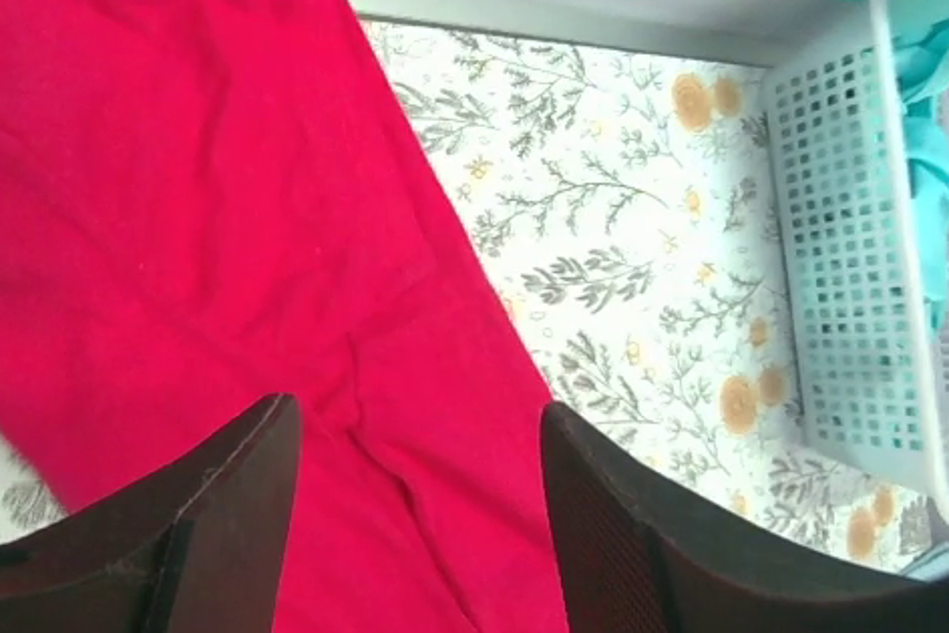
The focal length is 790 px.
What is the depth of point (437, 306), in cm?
38.3
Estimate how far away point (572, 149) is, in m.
0.450
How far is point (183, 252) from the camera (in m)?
0.316
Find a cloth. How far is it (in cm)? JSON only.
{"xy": [103, 139], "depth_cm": 30.1}
